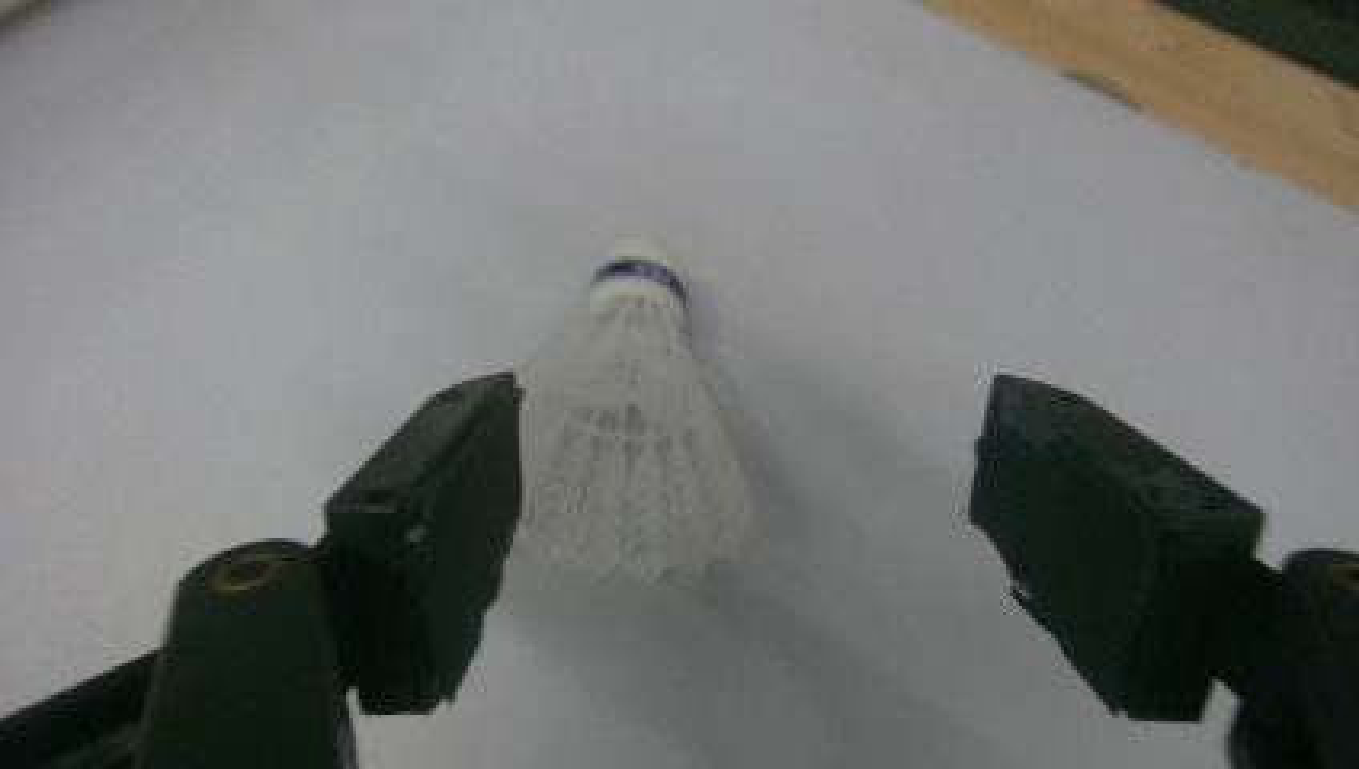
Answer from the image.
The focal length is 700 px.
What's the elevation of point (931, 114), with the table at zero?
It's 0.0 cm up.

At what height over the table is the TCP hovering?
The drop is 6.9 cm.

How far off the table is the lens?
The camera is at 17.3 cm.

